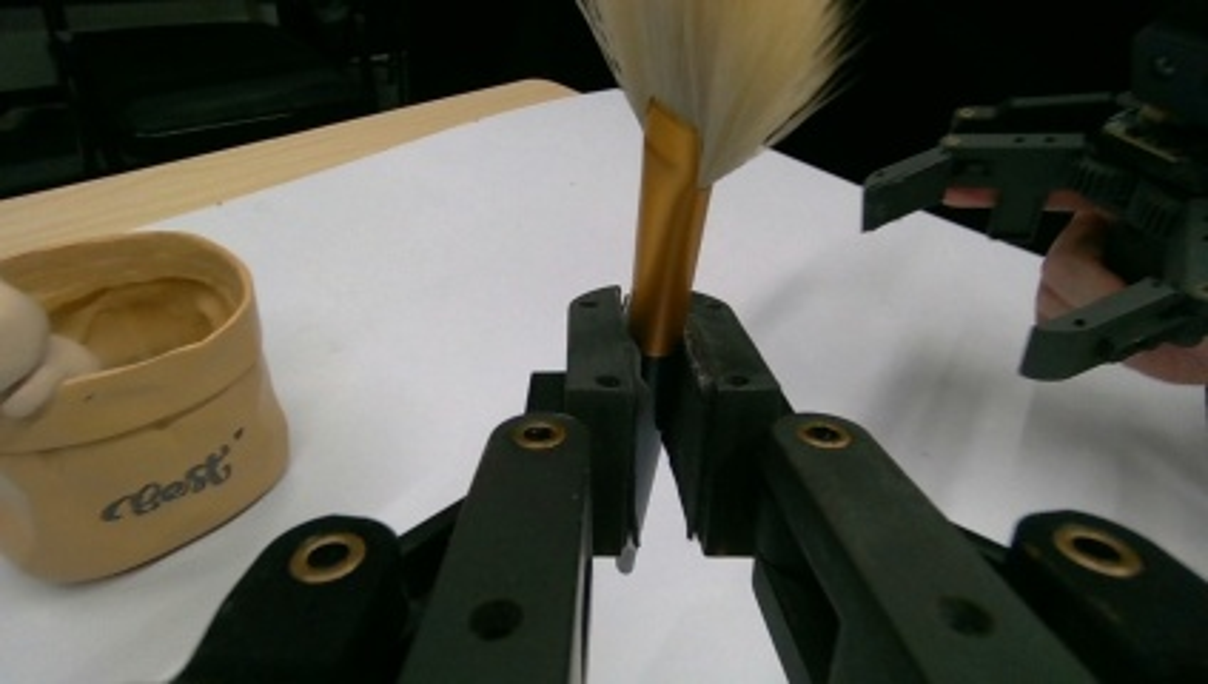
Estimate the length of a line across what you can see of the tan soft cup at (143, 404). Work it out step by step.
True span ≈ 10.1 cm
Opposite edges: (143, 235), (143, 562)
Apparent span = 562 − 235 = 327 px
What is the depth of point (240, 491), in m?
0.201
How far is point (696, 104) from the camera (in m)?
0.075
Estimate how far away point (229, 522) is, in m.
0.206
